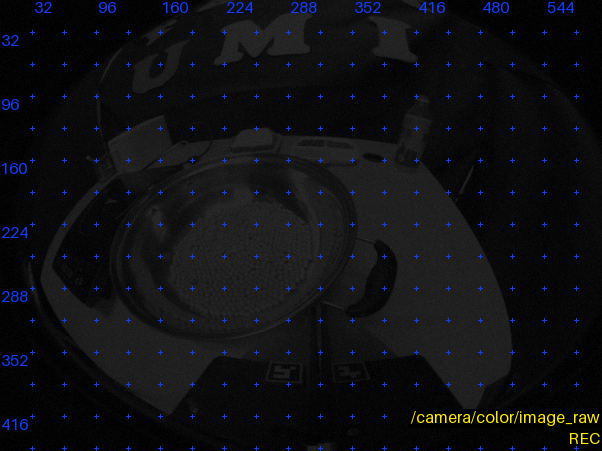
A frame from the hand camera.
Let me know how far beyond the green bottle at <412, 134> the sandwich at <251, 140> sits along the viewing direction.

5.3 inches

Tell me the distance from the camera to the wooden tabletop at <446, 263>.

8.3 inches

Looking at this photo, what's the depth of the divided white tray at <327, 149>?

17.7 inches

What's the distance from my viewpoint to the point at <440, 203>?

12.1 inches

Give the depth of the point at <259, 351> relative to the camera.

3.3 inches

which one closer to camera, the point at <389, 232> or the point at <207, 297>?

The point at <207, 297>

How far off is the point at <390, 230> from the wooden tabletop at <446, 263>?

3.7 inches

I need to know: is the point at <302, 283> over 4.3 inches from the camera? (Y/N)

Y

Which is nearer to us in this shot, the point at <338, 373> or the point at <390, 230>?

The point at <338, 373>

